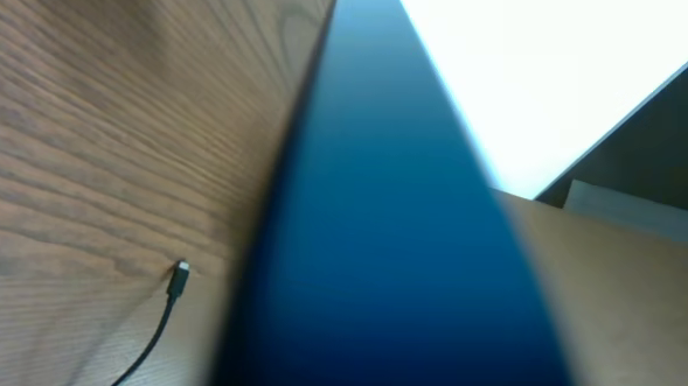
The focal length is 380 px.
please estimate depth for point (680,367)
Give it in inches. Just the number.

31.3

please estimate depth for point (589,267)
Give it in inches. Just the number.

34.4

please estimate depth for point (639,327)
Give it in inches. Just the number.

32.6

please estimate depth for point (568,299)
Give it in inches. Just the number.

34.4

